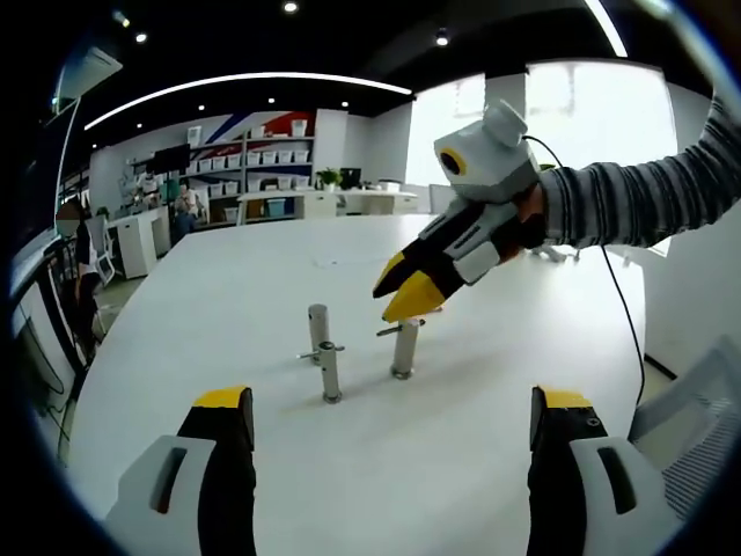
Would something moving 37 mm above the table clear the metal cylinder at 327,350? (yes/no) No.
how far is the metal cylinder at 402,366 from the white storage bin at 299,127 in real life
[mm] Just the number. 5675
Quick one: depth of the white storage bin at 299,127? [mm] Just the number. 4301
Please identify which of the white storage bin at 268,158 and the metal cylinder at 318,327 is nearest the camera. metal cylinder
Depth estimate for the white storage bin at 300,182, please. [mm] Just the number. 4627
